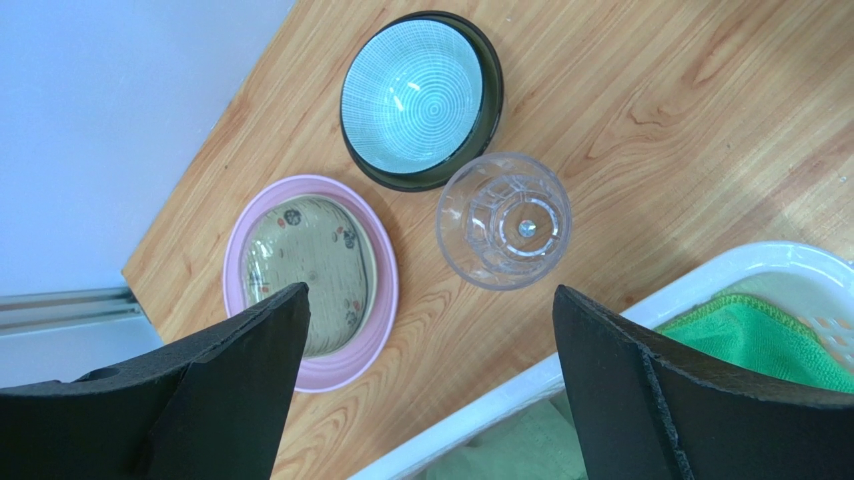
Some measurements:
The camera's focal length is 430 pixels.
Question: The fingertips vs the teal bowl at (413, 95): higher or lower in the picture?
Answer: lower

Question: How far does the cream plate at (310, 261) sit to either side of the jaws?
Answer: left by 12 cm

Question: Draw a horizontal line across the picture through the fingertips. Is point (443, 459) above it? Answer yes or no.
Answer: no

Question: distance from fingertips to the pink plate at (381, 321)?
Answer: 23 cm

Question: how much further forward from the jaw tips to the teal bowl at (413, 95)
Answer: 24 cm

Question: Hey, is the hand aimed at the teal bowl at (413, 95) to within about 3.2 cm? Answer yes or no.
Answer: no

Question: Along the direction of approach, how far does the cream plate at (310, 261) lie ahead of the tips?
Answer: 17 cm

